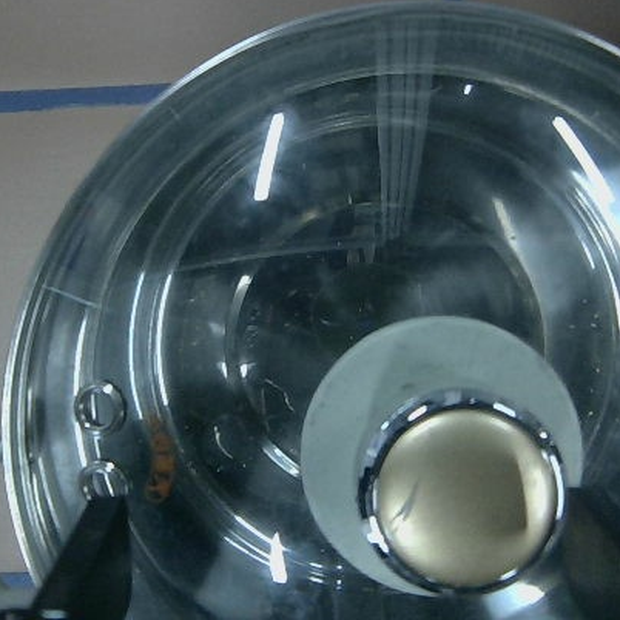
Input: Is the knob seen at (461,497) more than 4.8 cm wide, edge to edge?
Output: no
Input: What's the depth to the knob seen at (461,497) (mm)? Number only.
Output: 145
